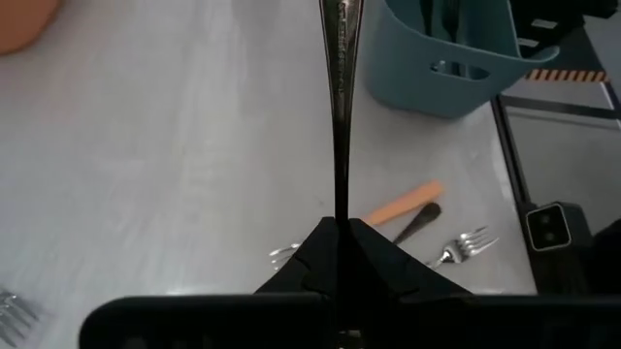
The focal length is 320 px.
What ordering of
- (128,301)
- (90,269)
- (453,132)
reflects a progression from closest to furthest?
(128,301)
(90,269)
(453,132)

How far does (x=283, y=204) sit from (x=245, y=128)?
0.100 m

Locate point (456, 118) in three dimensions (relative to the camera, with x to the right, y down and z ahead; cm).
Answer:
(19.7, -8.1, 42.9)

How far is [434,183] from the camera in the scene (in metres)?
0.374

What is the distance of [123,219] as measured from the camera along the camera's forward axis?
0.967 ft

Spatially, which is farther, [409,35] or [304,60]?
[304,60]

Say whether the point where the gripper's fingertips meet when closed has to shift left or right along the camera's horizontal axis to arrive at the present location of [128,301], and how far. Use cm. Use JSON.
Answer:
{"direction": "left", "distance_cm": 3.1}

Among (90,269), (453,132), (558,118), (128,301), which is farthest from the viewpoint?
(558,118)

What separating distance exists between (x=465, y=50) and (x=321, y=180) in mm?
193

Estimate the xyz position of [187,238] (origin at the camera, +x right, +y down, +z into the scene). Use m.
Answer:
(-0.121, 0.059, 0.301)

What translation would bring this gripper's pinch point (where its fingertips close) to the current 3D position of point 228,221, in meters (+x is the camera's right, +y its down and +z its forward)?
(-0.095, 0.025, 0.206)

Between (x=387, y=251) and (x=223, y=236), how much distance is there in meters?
0.257

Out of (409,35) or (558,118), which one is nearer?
(409,35)

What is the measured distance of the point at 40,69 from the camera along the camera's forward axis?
34.1 centimetres

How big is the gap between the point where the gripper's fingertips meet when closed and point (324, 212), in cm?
23.0

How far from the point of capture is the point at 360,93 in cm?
41.6

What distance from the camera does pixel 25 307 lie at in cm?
25.1

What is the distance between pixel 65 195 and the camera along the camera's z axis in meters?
0.292

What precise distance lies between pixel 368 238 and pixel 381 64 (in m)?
0.306

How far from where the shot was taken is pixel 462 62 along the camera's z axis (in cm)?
31.0

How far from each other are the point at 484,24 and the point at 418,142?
19.8cm

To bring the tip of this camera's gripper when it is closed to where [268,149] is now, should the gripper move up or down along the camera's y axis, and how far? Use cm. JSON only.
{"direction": "up", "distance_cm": 5.1}

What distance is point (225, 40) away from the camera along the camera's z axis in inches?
16.08

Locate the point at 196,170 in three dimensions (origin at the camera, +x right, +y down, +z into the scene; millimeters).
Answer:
(-122, -8, 329)

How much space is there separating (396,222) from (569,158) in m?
1.672

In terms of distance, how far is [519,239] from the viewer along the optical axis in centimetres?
37.0

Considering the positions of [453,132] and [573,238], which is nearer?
[573,238]
